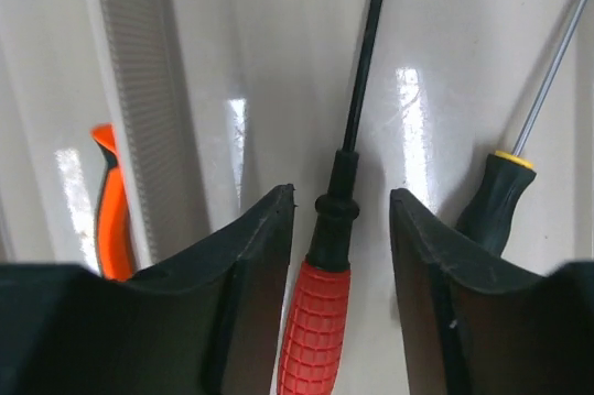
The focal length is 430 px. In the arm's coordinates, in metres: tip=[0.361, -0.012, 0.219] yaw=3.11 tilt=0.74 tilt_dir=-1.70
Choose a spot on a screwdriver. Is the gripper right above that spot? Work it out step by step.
Screwdriver: at (312, 346)
Spot straight below the gripper: (339, 191)
Offset right in the image ≈ -0.010 m
Offset up in the image ≈ -0.052 m
Image right, in the arm's axes = (cos(yaw), sin(yaw)) = (cos(3.11), sin(3.11)) = (-1.000, 0.032)
Image up, in the arm's axes = (-sin(yaw), cos(yaw)) = (-0.032, -1.000)
Move = offset right × image right + offset up × image up = -0.010 × (-1.000, 0.032) + (-0.052) × (-0.032, -1.000) = (0.012, 0.052) m
Target = tip + move = (0.361, -0.012) + (0.012, 0.052) = (0.373, 0.040) m
Distance to move = √(0.012² + 0.052²) = 0.053 m
Lined up (within 0.02 m)? 0.053 ≥ 0.02, so no
